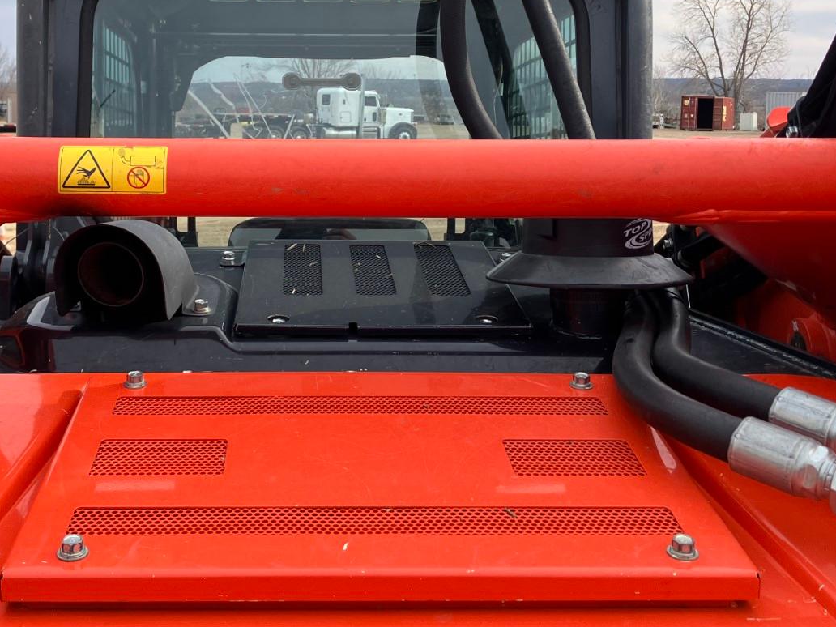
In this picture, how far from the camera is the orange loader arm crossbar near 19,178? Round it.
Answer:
I'd say 128 cm.
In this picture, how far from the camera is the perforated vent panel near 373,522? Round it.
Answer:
I'd say 109 cm.
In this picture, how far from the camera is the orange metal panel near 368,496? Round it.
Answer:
I'd say 113 cm.
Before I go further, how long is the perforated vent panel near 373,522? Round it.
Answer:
Approximately 59 cm.
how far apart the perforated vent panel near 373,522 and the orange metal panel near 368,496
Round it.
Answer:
Around 4 cm, point to point.
